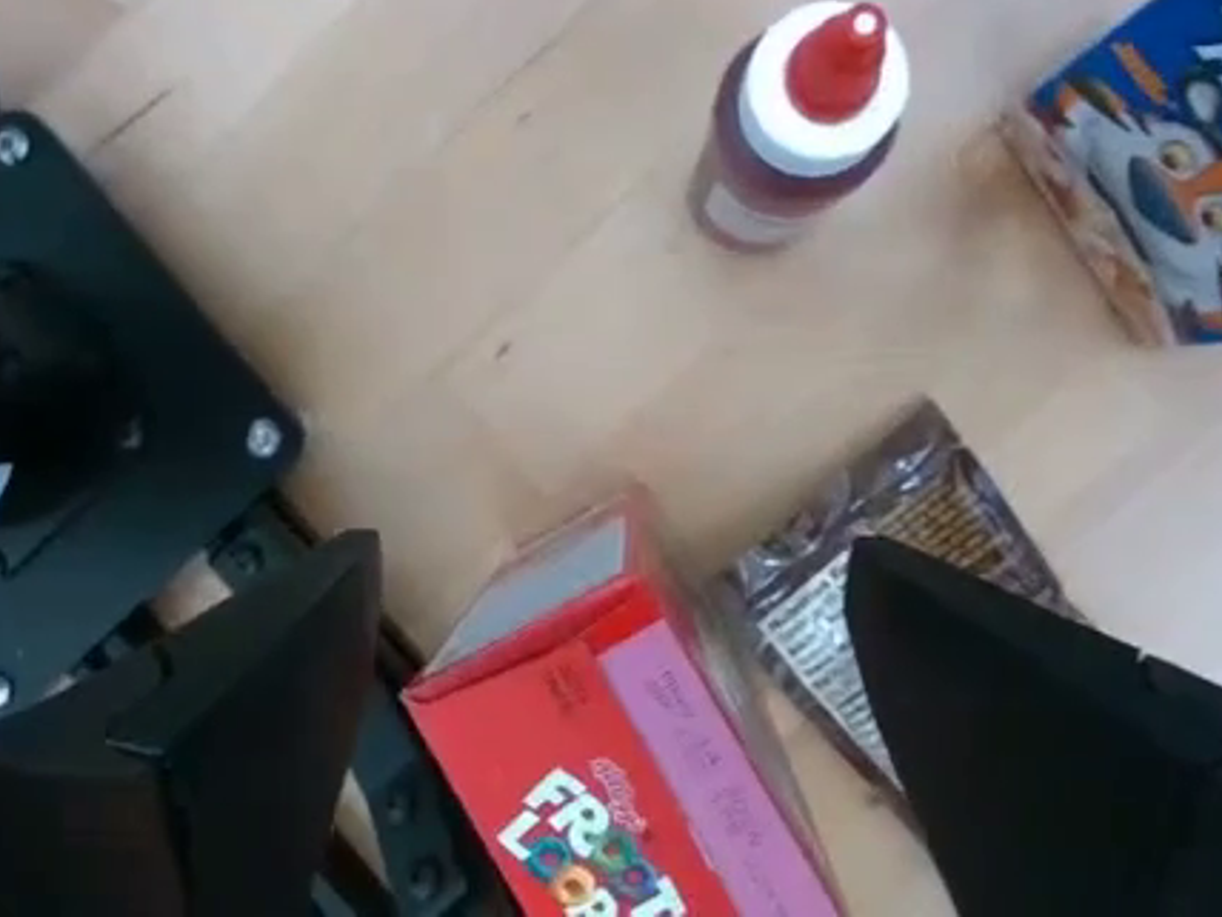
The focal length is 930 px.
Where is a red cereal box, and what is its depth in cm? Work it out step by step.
Position in the image: (609, 749)
Edge pixels: (477, 835), (724, 708)
Size in pixels = √((724 - 477)² + (835 - 708)²) = 278 px
Physical size ≈ 4.3 cm
Depth = focal length × physical size / size in pixels = 930 × 4.3 / 278 = 14.4 cm
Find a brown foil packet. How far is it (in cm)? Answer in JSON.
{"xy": [937, 498], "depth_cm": 24.7}
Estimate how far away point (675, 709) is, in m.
0.14
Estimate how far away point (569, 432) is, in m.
0.26
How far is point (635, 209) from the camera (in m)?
0.26
